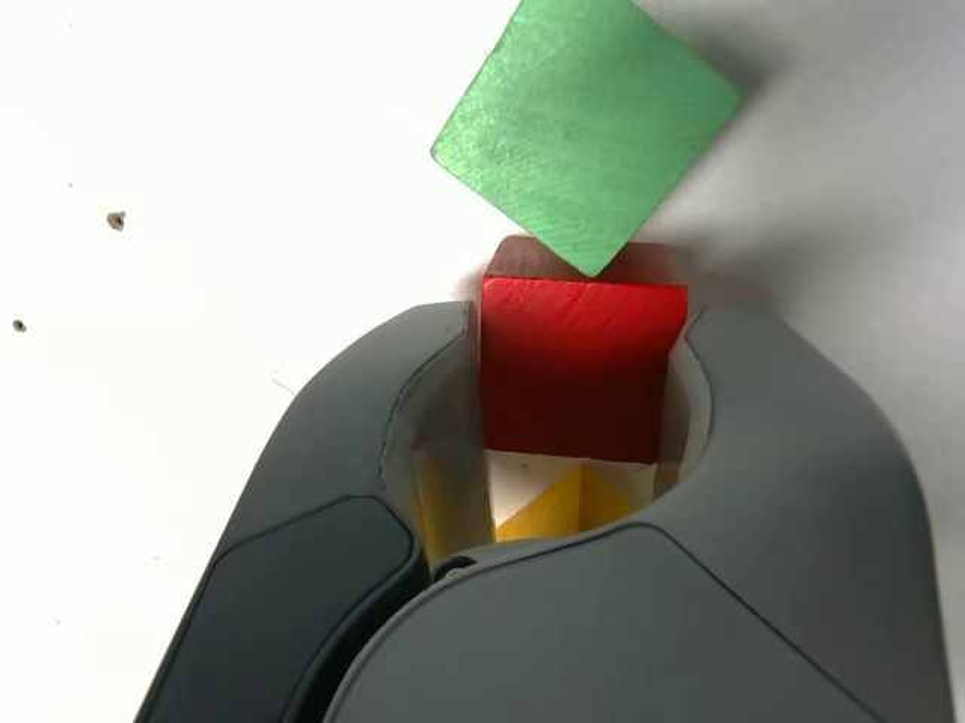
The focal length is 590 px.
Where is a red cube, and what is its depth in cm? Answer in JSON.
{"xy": [581, 363], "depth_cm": 11.6}
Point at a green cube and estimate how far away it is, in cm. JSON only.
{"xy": [581, 127], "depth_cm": 10.7}
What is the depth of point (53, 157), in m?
0.166
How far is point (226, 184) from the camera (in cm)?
16.0
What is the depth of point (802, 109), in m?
0.130
